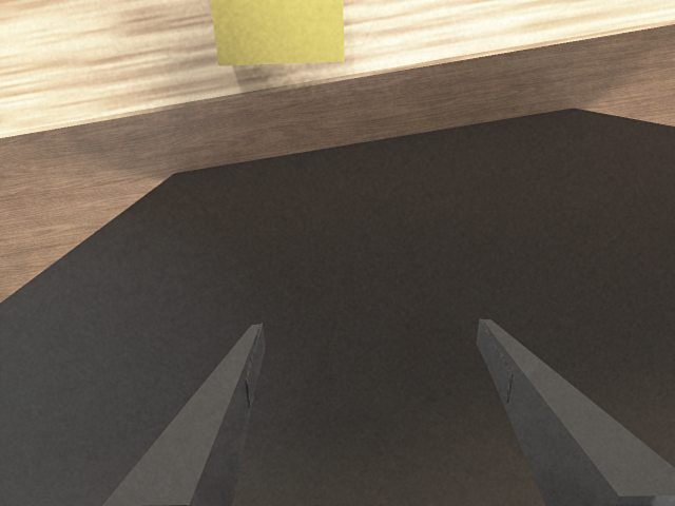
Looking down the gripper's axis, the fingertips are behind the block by 67mm.
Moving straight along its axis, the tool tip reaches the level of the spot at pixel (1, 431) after 70mm.
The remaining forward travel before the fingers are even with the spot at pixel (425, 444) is 25mm.
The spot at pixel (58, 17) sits 190mm from the gripper's fingertips.
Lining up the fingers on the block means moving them 34mm to the left and 94mm up.
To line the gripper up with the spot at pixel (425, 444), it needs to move 29mm to the right.
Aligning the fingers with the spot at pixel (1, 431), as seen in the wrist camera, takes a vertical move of 112mm down.
